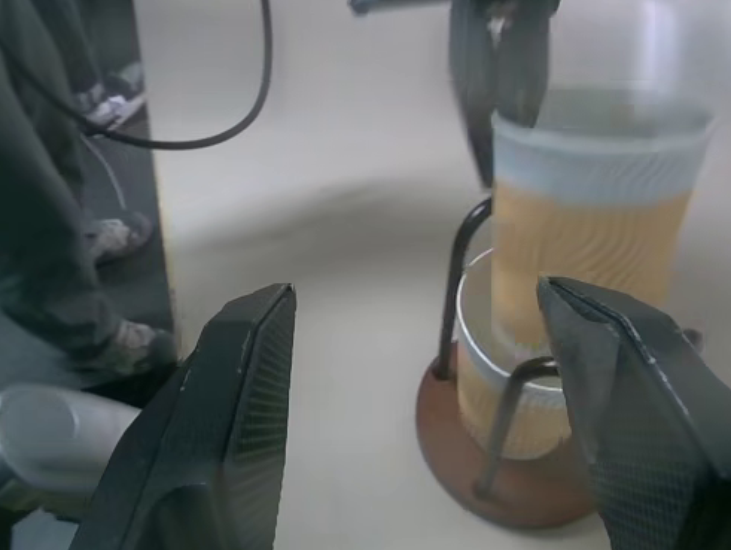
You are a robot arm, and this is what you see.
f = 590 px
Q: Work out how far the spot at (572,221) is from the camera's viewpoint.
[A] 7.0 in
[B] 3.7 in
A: A
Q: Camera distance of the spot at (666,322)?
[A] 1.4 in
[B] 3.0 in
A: B
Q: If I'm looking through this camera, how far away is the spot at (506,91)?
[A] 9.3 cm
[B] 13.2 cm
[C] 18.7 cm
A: C
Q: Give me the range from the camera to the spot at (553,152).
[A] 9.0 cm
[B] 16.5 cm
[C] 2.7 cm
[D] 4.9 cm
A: B
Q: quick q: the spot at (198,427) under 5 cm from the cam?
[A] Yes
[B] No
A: B
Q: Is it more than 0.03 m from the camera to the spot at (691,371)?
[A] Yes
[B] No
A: A
